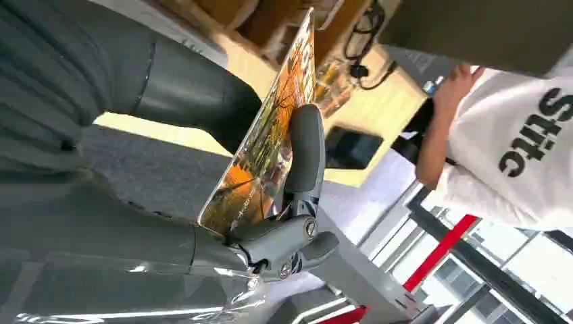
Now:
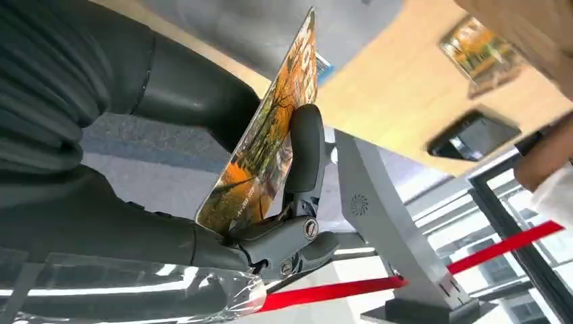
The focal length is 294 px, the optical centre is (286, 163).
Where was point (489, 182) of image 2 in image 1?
[423, 205]
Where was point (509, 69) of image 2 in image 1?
[340, 92]
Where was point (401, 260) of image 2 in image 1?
[356, 288]
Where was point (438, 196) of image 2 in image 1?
[385, 228]
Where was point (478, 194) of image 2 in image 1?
[418, 216]
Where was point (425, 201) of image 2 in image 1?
[376, 236]
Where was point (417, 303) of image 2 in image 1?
out of view
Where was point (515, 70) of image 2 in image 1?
[345, 92]
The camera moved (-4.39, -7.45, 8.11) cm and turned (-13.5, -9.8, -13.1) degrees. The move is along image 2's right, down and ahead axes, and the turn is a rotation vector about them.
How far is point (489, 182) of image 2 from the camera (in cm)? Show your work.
Same point in image 1: (423, 205)
Lens distortion: small
With the camera's turn undone = (423, 205) rotated by (13.5, 9.8, 13.1) degrees = (480, 175)
Parallax in x = 480 − 489 = -9 px, too small to triangulate
Depth ≈ 290.1 cm
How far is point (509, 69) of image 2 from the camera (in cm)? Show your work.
Same point in image 1: (340, 92)
Lens distortion: small
With the camera's turn undone = (340, 92) rotated by (13.5, 9.8, 13.1) degrees = (427, 30)
Parallax in x = 427 − 509 = -82 px
Pixels from centre = 427 − 286 = 141 px
Depth = (focal length × move right − pixels from centre × move ahead) / parallax = (294 × (-4.39) − 141 × 8.11) / (-82) = (-1290.66 − 1143.51) / (-82) = -2434.17 / (-82) = 29.7 cm
